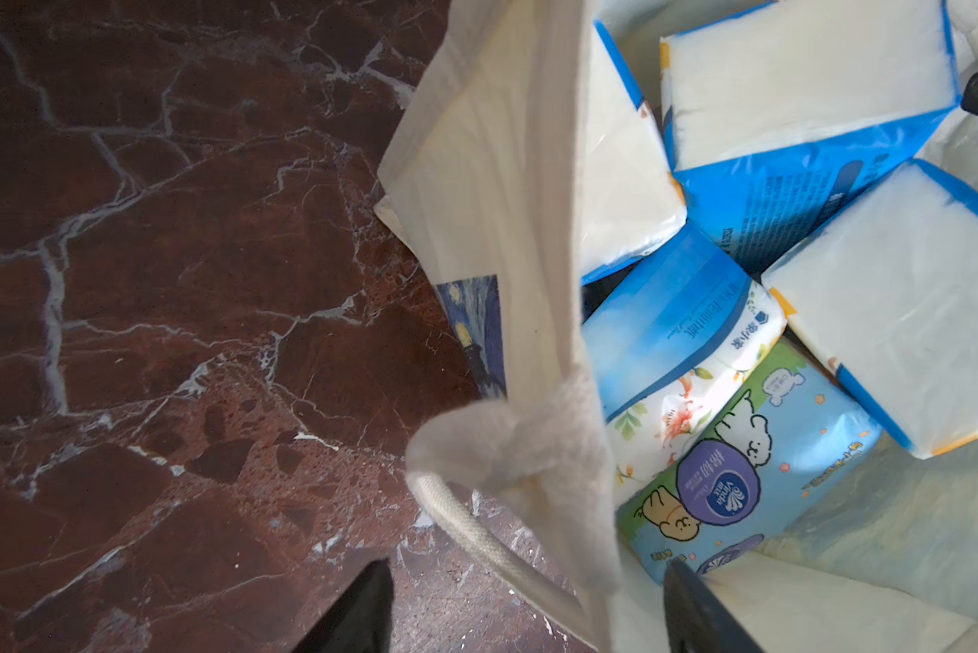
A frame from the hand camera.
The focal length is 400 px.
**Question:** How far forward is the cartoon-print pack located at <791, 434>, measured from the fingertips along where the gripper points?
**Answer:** 86mm

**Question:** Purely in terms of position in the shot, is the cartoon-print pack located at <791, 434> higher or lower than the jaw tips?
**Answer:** Higher

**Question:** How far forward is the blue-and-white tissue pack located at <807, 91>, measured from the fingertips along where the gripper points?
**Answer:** 110mm

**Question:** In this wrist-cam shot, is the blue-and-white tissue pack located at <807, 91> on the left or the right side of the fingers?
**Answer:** Right

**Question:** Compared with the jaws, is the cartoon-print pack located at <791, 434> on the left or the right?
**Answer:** Right

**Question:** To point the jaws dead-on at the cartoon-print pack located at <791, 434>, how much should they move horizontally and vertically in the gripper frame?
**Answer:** Right 118mm, down 24mm

